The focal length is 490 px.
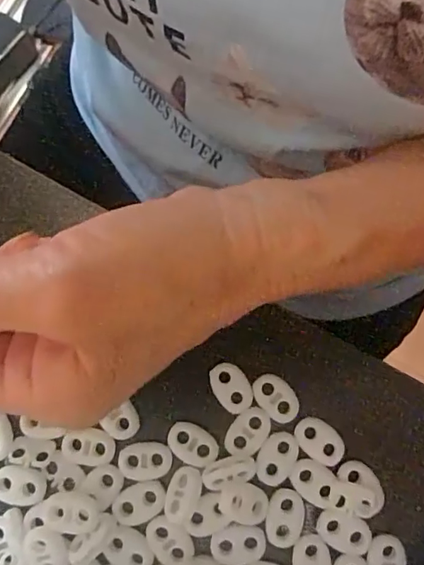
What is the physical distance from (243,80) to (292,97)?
2.1 cm

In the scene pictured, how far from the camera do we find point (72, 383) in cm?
14.1

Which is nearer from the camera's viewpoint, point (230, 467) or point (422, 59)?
point (422, 59)

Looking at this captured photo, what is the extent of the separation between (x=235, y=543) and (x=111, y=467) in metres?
0.060

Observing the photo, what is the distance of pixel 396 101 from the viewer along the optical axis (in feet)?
0.561

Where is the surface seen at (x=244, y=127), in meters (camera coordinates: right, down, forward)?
(0.016, -0.077, 0.249)

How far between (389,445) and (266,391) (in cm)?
5.7

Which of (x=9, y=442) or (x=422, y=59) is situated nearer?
(x=422, y=59)

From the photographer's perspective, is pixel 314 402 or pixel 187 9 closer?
pixel 187 9

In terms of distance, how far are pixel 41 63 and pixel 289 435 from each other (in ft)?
2.399

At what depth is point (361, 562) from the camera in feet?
0.644

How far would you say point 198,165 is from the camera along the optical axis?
0.283 m

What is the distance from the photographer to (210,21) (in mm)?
186

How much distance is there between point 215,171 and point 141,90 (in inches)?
2.75

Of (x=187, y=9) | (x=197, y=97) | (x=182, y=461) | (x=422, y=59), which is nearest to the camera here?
(x=422, y=59)

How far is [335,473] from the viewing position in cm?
20.4

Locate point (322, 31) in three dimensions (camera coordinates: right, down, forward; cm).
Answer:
(3.6, -8.1, 16.1)

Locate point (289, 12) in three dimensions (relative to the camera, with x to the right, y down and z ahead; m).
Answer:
(0.025, -0.088, 0.164)

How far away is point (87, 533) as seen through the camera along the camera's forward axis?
199 mm

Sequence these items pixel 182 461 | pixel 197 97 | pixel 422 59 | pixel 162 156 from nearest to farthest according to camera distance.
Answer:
pixel 422 59
pixel 182 461
pixel 197 97
pixel 162 156

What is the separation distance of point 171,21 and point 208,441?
172mm

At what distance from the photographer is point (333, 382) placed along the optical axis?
0.213 meters

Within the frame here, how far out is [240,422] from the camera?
21.0 cm
